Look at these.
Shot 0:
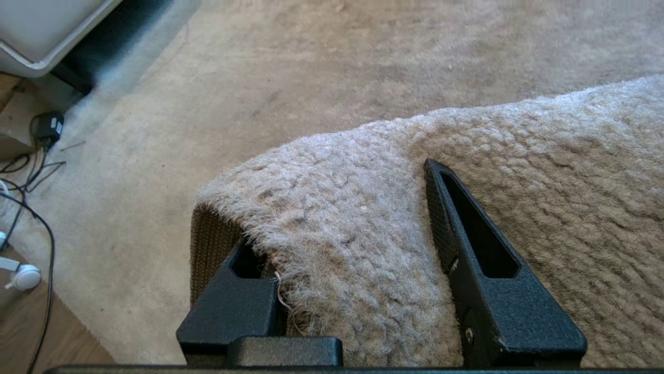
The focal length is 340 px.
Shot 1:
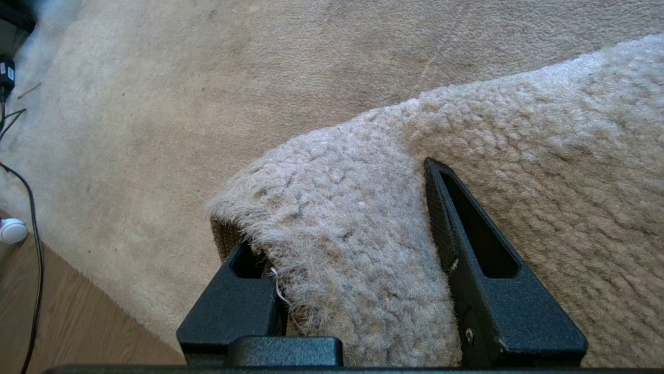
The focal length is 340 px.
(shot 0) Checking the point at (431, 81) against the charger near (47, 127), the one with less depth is the point at (431, 81).
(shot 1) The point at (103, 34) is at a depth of 94 centimeters.
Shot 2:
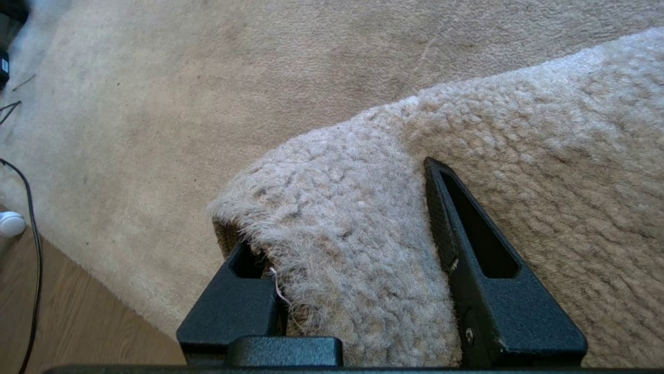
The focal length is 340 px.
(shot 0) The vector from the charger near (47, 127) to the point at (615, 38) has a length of 179 centimeters.
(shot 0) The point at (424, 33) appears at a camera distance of 71 centimeters.
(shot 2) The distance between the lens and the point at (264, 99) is 51 centimeters.
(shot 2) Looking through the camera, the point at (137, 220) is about 60 centimeters away.
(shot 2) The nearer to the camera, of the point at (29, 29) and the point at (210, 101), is the point at (210, 101).
